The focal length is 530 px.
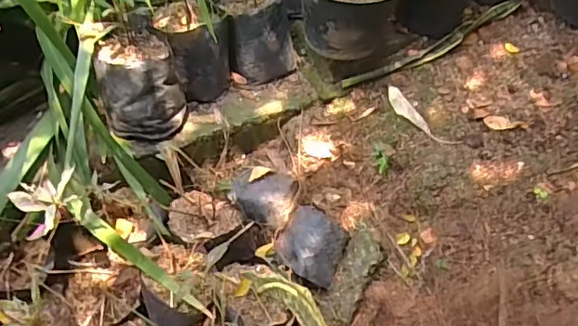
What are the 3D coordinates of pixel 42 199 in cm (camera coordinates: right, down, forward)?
(-29.6, 4.3, 62.3)

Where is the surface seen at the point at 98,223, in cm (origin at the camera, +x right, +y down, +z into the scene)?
(-26.0, 8.2, 70.8)

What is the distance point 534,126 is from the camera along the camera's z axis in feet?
2.932

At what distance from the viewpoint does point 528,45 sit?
1.032 m

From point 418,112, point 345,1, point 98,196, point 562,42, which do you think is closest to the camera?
point 98,196

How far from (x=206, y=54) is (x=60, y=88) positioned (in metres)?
0.235

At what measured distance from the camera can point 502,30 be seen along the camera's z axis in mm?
1042

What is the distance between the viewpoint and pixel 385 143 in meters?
0.900

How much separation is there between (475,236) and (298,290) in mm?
464

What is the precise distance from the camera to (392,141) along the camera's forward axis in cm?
89.9

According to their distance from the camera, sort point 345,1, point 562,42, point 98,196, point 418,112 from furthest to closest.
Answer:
point 562,42 > point 418,112 > point 345,1 > point 98,196

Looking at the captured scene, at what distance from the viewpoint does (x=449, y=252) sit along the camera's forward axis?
31.90 inches

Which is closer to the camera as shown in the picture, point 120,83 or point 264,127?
point 120,83

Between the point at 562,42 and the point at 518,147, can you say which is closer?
the point at 518,147

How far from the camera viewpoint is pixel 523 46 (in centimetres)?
103.1

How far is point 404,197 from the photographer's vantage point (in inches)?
33.55

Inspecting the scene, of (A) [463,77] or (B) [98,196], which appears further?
(A) [463,77]

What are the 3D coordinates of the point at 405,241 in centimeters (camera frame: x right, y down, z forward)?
(18.4, 12.3, 83.4)

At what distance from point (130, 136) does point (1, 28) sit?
0.363 m

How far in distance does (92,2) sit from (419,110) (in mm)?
558

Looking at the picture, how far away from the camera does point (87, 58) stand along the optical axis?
76.1 cm

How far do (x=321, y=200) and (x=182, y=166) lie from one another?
237mm

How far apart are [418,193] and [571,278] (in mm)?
242
